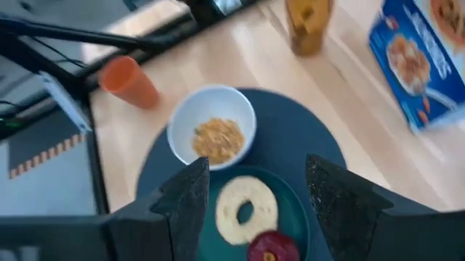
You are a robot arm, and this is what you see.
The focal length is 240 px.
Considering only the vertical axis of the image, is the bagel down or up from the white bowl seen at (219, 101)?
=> down
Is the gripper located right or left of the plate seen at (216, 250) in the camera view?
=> right
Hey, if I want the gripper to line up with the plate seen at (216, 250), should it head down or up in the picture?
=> down
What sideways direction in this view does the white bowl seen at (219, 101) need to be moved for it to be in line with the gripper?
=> right
